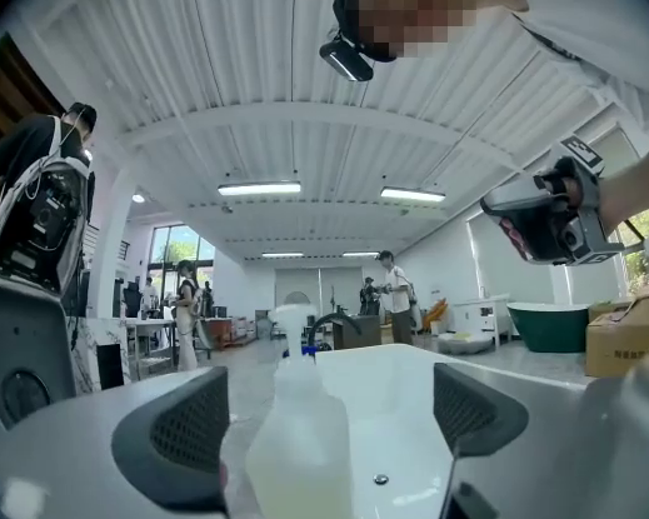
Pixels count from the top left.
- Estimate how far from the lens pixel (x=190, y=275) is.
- approx. 2.42 meters
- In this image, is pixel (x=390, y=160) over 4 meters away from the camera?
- nope
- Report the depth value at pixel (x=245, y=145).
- approx. 2.16 meters
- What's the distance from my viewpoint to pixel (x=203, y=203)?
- approx. 3.25 meters
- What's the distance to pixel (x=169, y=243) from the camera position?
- approx. 6.25 meters
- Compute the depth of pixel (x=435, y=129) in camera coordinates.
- approx. 1.84 meters
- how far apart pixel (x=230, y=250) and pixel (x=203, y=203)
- approx. 2.08 meters
